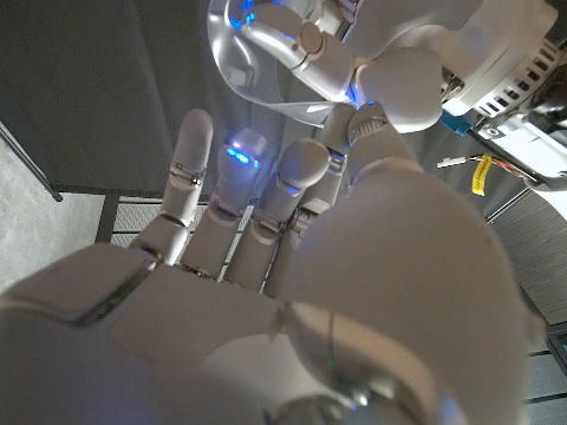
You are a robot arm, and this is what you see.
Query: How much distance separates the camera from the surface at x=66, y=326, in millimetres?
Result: It's roughly 49 millimetres from the lens.
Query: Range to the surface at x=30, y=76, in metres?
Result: I'd say 0.488 metres.
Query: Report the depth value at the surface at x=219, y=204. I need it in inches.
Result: I'd say 4.3 inches.
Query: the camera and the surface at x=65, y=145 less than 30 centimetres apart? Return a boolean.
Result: false
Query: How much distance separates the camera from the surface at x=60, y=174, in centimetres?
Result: About 69.8 centimetres.
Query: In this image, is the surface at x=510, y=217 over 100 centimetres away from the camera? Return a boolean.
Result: true
